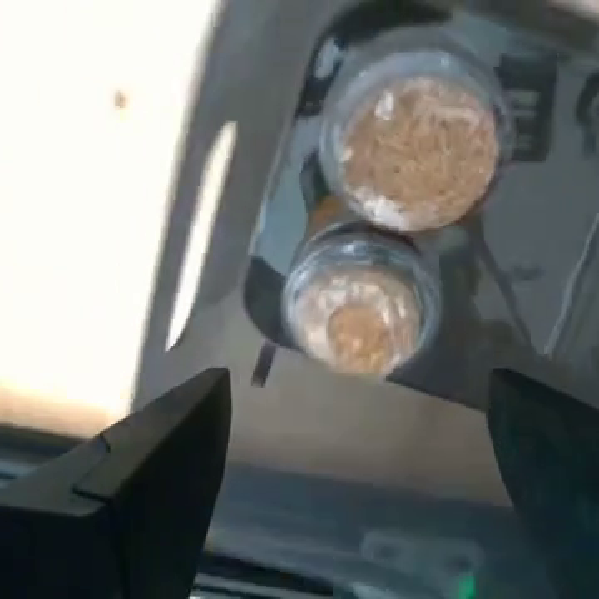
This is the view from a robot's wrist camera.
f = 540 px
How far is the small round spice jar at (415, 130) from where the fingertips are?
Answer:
53 mm
